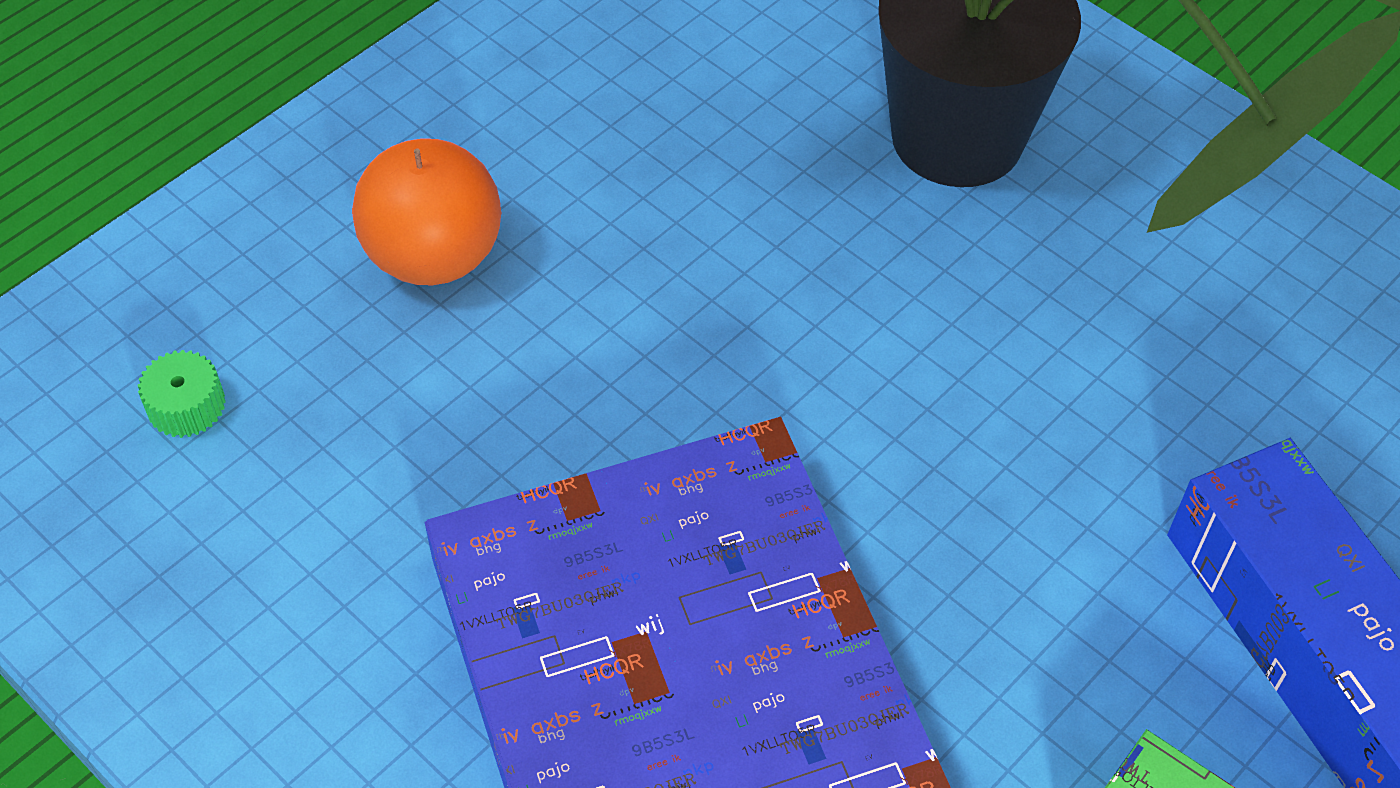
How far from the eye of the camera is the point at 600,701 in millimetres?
707

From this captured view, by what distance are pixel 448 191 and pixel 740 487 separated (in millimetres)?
184

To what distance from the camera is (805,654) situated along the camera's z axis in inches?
28.29

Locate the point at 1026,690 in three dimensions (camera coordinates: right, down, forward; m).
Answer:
(0.128, 0.117, 0.746)

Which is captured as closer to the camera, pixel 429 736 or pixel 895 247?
pixel 429 736

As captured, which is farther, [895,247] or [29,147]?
[29,147]

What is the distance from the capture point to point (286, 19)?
2016 mm

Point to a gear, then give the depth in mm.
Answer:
[181, 393], 801 mm

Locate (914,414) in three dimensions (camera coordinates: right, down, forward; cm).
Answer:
(9.3, 0.9, 82.0)

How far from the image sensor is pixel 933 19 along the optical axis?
843mm

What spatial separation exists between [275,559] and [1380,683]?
433 millimetres

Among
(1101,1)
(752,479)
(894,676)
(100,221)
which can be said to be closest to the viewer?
(894,676)

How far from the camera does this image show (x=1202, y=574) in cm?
76.9

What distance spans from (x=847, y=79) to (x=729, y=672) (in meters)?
0.346

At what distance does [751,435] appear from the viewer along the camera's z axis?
30.51 inches

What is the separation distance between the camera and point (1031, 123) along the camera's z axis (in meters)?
0.866

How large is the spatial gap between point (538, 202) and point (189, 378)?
183 millimetres

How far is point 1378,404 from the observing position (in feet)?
2.709
